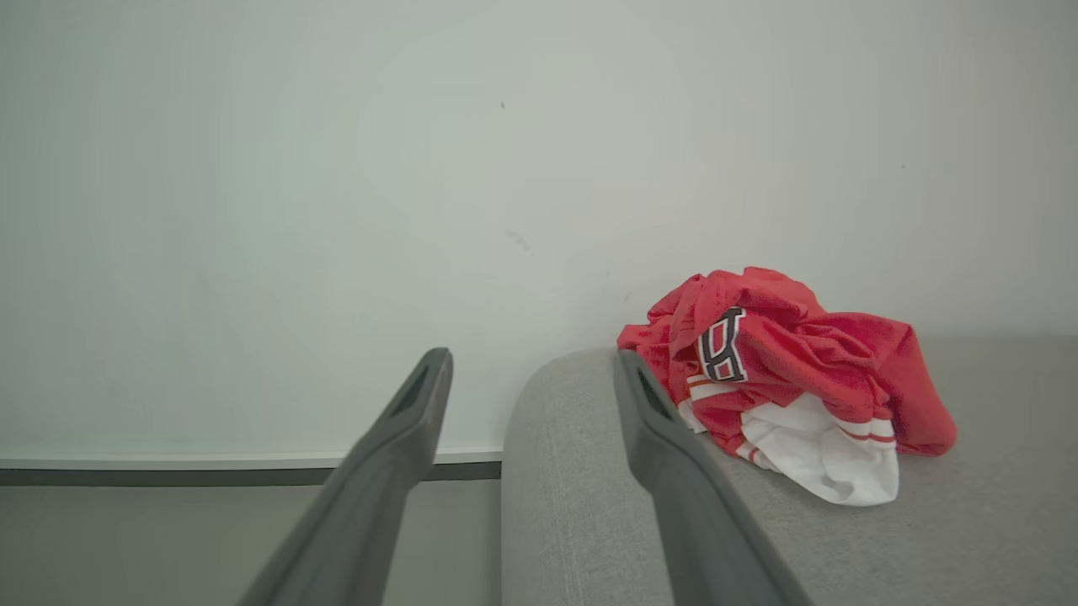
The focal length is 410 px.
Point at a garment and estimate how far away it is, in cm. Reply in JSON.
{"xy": [803, 384], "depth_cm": 24.3}
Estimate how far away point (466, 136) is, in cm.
48.8
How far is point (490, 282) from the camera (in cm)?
57.2
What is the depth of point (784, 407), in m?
0.28
